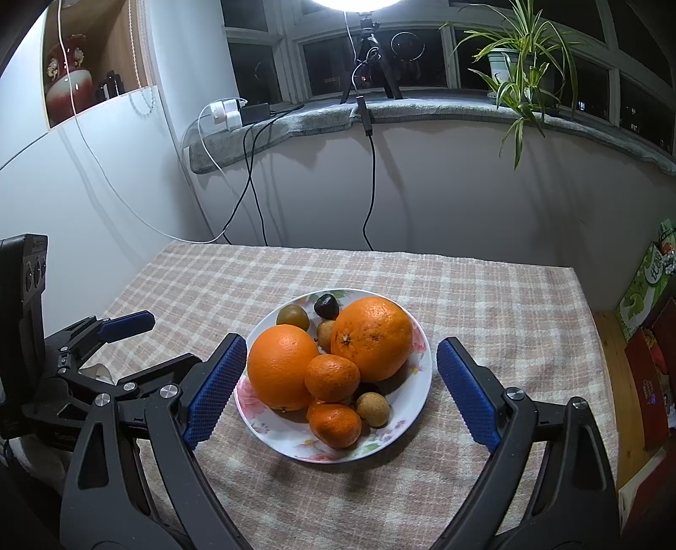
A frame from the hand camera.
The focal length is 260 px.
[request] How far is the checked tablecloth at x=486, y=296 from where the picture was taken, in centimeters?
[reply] approximately 27.3 centimeters
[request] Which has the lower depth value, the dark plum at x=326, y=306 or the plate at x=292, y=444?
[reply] the plate
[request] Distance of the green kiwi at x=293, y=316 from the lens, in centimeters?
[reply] approximately 24.3 centimeters
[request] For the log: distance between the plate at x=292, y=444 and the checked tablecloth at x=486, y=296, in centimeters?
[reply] approximately 25.8 centimeters
